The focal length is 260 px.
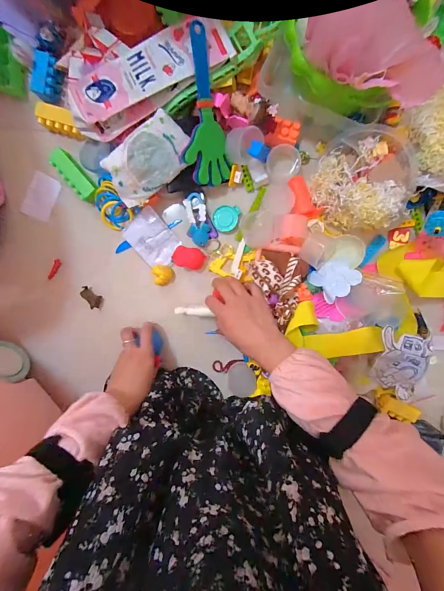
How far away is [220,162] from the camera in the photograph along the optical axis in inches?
15.68

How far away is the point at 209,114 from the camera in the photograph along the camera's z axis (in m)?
0.366

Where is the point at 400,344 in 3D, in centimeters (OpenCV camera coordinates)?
(26.5, 7.2, 38.8)

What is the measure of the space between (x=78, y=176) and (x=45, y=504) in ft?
1.410

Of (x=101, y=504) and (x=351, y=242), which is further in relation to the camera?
(x=351, y=242)

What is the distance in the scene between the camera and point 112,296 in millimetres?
566

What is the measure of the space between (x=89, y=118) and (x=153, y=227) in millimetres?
166

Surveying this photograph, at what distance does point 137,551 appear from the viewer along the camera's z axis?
0.708 ft

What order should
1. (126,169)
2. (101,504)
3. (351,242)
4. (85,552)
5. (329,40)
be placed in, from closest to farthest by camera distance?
(85,552)
(101,504)
(329,40)
(126,169)
(351,242)

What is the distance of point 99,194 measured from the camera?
1.425 feet

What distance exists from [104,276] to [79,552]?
45.1cm

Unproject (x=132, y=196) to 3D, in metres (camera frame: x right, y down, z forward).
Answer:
(-0.134, -0.149, 0.394)

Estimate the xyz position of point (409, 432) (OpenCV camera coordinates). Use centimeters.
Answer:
(19.1, 13.9, 26.5)

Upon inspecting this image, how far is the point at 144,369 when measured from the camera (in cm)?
40.2

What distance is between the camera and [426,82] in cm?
25.9

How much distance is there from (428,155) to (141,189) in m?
0.401

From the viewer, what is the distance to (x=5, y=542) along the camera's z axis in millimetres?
200

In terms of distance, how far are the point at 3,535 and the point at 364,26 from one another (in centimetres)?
53.7

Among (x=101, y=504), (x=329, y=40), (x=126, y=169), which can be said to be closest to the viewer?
(x=101, y=504)

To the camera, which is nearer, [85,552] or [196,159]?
[85,552]

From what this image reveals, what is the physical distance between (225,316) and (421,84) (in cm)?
33.2

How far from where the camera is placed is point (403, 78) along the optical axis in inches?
10.47
